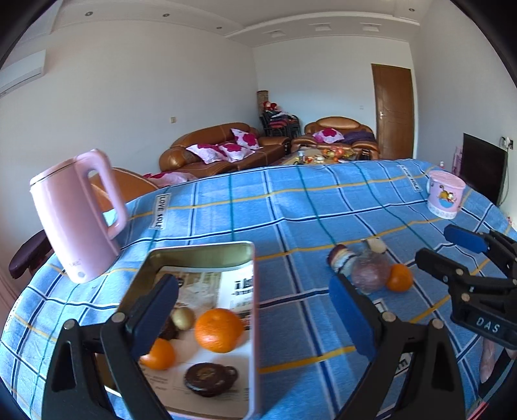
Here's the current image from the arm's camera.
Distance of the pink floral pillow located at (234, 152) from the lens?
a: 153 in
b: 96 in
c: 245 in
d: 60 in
b: 96 in
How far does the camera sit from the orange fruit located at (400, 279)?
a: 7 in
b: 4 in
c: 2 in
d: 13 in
a: 7 in
